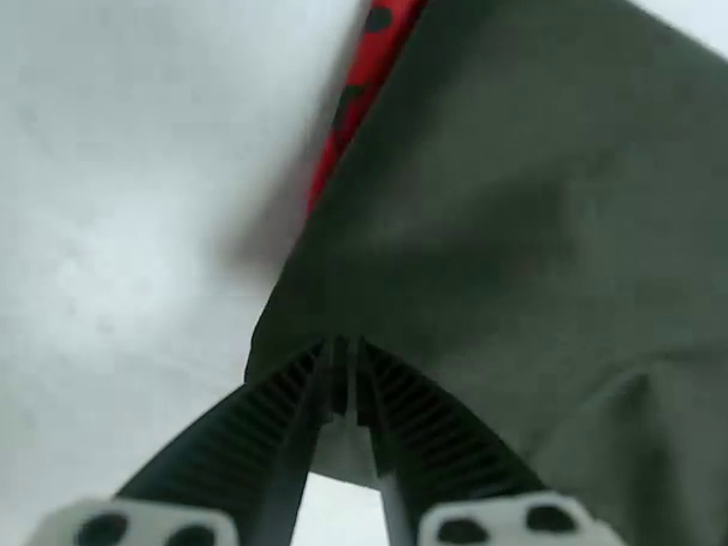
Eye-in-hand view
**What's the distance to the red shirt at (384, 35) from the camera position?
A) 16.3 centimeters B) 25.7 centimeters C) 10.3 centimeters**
A) 16.3 centimeters

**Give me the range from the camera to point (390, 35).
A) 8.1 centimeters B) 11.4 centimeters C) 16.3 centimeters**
C) 16.3 centimeters

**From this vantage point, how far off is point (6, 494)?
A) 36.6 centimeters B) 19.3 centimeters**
B) 19.3 centimeters

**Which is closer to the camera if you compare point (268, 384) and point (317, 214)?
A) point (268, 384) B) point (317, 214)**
A) point (268, 384)

